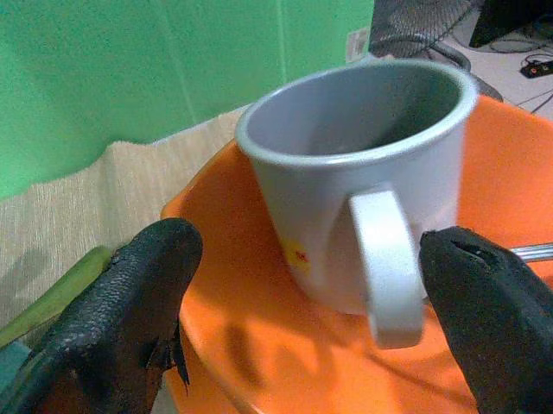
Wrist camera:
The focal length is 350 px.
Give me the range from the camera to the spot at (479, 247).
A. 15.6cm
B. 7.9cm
B. 7.9cm

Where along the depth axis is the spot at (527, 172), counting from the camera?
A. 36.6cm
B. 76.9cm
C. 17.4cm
C. 17.4cm

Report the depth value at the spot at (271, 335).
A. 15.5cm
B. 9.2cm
A. 15.5cm

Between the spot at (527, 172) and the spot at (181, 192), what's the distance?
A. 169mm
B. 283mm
A. 169mm

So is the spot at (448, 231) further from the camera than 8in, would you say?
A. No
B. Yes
A. No

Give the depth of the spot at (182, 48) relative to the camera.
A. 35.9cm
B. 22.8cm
B. 22.8cm

